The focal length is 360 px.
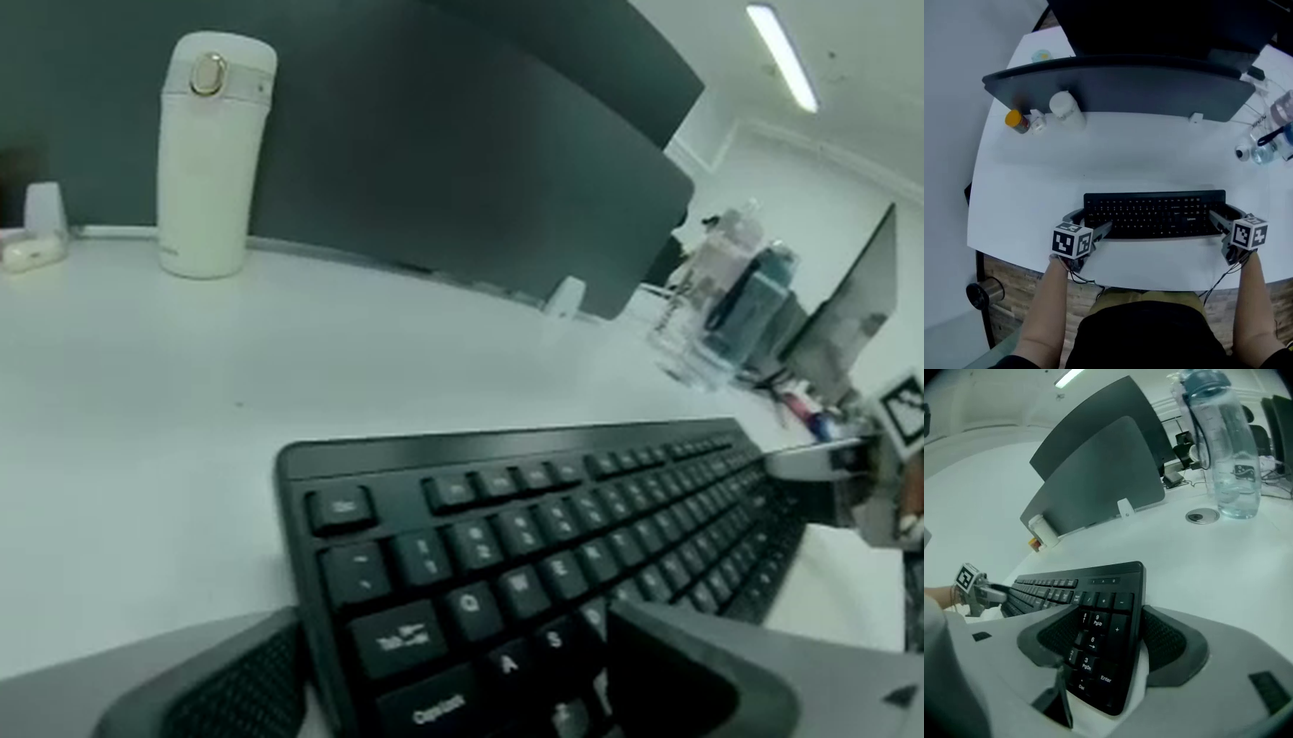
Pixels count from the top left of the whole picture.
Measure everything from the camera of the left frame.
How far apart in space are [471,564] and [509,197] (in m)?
0.364

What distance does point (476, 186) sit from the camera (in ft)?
1.141

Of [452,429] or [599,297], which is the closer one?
[452,429]

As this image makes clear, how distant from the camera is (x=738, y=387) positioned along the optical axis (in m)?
0.681

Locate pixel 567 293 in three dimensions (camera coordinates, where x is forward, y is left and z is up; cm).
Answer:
(46.5, -13.9, 10.1)

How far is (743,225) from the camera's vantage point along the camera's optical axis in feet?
1.540

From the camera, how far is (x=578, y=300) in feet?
1.573

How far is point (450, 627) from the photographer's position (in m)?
0.086

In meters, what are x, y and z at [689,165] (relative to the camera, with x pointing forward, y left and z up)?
(3.354, -2.415, 2.269)

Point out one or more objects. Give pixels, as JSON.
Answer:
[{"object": "keyboard", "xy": [539, 545]}]

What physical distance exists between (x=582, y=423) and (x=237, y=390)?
0.229 metres

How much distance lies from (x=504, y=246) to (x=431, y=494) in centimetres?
34.7

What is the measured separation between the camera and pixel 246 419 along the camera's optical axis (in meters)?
0.145

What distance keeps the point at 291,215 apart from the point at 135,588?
314 mm

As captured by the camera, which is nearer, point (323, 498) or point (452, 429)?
point (323, 498)

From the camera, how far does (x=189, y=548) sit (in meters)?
0.089

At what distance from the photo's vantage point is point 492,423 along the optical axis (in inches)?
8.42

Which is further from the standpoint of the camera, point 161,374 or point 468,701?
point 161,374
